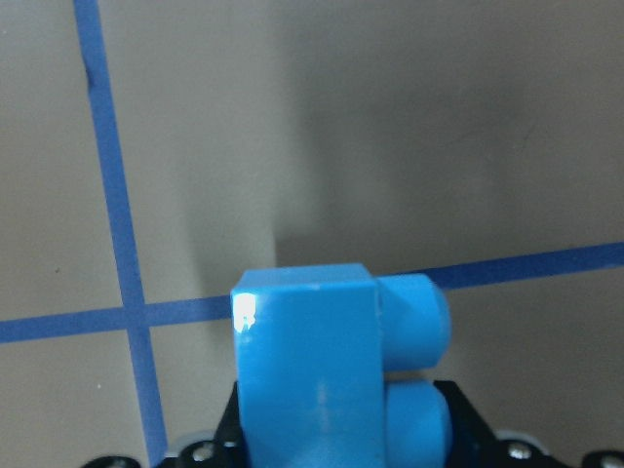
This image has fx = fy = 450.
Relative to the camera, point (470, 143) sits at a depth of 18.1 cm.
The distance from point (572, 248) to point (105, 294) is 19.6 cm.
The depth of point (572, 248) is 18.3 cm.
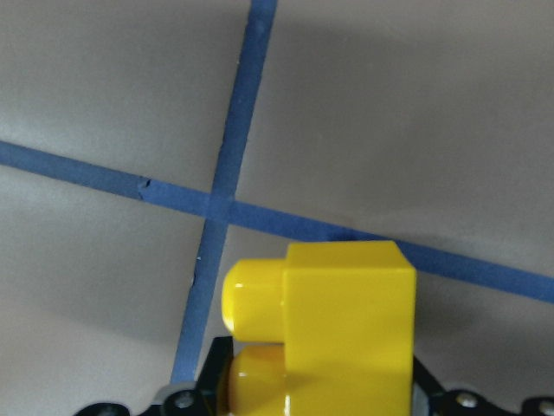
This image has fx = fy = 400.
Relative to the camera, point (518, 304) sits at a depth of 16.3 cm.
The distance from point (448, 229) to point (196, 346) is 11.7 cm.
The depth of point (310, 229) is 16.7 cm.
